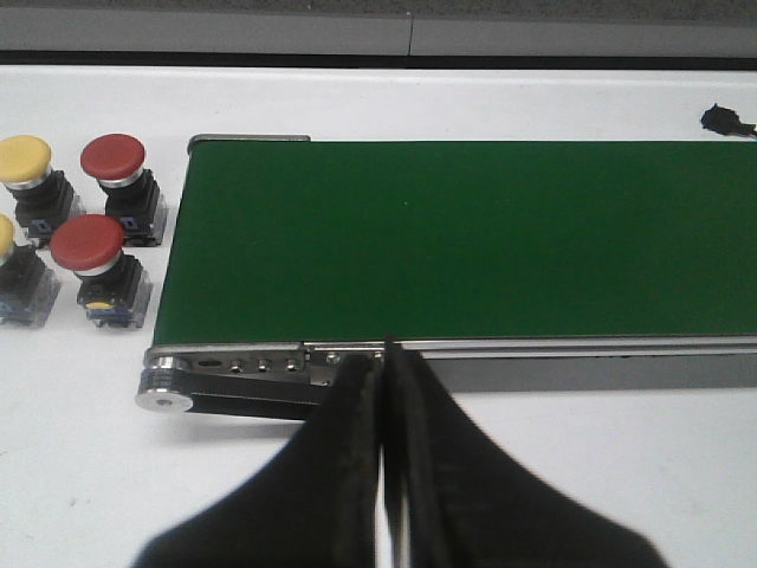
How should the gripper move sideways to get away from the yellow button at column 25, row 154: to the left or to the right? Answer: Right.
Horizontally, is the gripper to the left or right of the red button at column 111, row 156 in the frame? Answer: Right.
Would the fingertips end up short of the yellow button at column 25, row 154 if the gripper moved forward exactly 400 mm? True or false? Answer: False.
